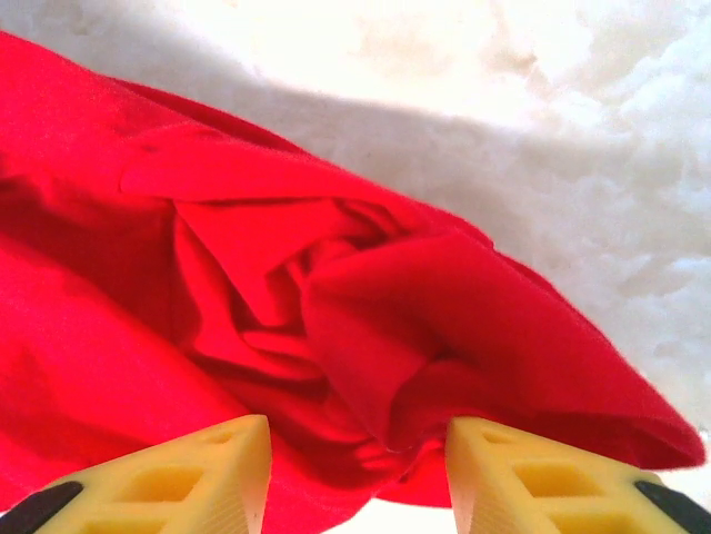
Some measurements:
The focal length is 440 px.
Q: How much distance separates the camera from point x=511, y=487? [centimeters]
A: ~6.3 cm
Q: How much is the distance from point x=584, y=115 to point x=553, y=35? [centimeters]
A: ~4.2 cm
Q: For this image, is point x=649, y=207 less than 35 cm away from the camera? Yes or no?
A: Yes
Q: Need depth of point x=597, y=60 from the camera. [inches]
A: ~7.9 in
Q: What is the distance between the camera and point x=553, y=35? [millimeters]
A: ~203 mm
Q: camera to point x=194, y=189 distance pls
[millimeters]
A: ~135 mm
